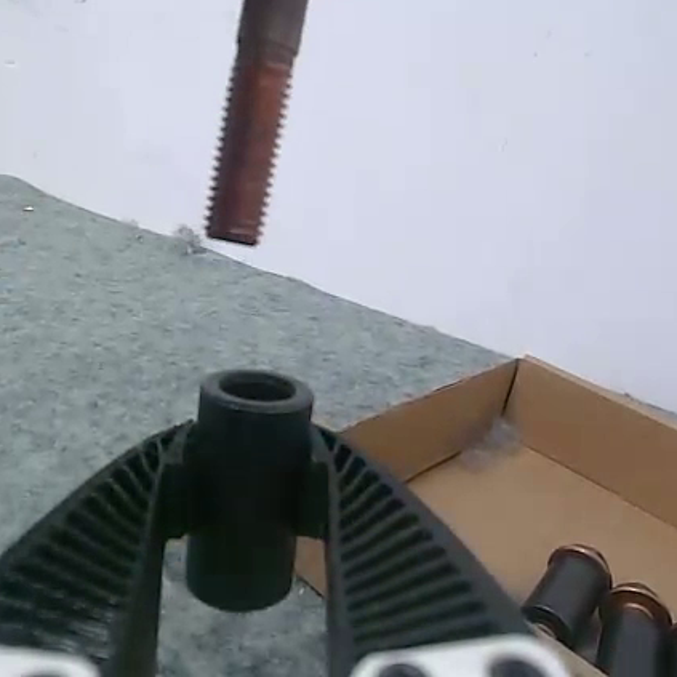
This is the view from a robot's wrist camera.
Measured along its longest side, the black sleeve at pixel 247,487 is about 1.6 in.
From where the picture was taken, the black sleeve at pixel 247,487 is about 4.5 in away.
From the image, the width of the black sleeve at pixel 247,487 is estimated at 0.8 in.
